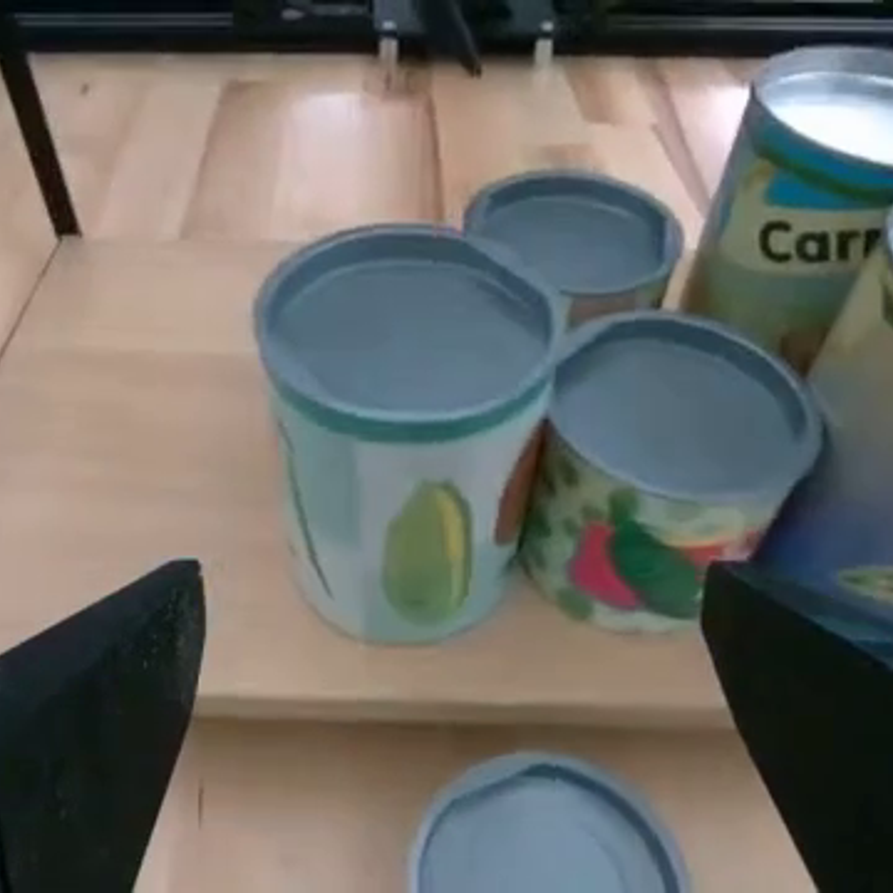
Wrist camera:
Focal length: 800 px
how far and which way, in camera directions (left/right, up/down, forward/back), is the taller can located at (874,122) from the short green-dotted can located at (685,425)? Report lengths in centimeters. A rough figure will do.
5 centimeters right / 8 centimeters up / 1 centimeter forward

Compared with 3 centimeters, is the short green-dotted can located at (685,425) wider? Answer yes or no.
Yes

